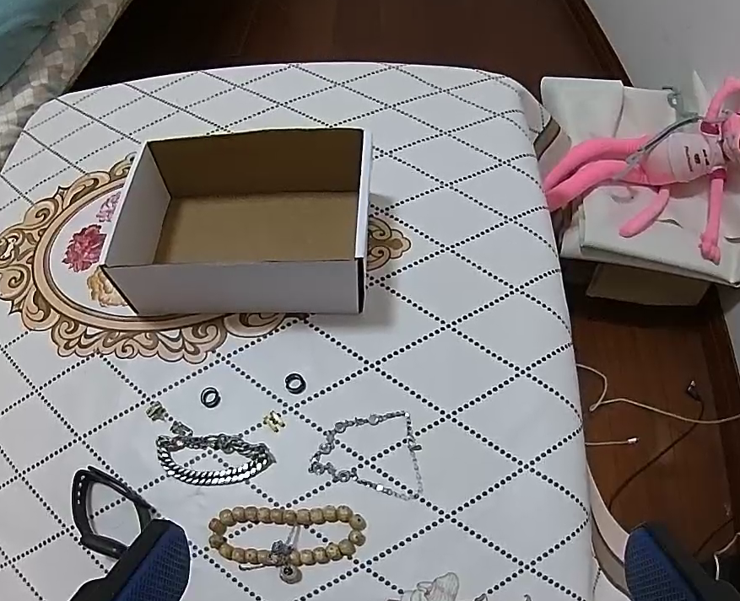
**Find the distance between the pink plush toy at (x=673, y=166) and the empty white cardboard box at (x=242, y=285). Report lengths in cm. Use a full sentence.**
A straight line from the pink plush toy at (x=673, y=166) to the empty white cardboard box at (x=242, y=285) would be 73.8 cm long.

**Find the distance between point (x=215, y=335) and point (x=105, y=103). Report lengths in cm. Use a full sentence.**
A straight line from point (x=215, y=335) to point (x=105, y=103) would be 34.6 cm long.

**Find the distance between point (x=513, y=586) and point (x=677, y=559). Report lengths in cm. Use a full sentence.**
A straight line from point (x=513, y=586) to point (x=677, y=559) would be 24.5 cm long.

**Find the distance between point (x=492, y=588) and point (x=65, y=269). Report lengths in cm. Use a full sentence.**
A straight line from point (x=492, y=588) to point (x=65, y=269) would be 42.1 cm long.

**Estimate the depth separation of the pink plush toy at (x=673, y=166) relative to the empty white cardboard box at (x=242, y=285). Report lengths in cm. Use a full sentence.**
The pink plush toy at (x=673, y=166) sits deeper in the scene than the empty white cardboard box at (x=242, y=285), by 39.7 cm.

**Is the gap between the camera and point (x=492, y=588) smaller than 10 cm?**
no

